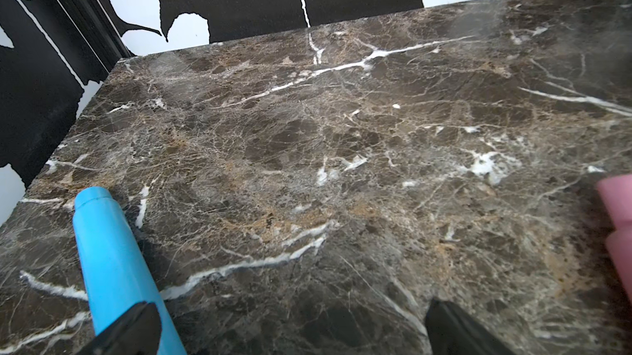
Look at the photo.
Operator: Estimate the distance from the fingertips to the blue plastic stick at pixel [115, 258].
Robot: 131 millimeters.
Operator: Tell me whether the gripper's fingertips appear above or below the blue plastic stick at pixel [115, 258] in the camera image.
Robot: Below.
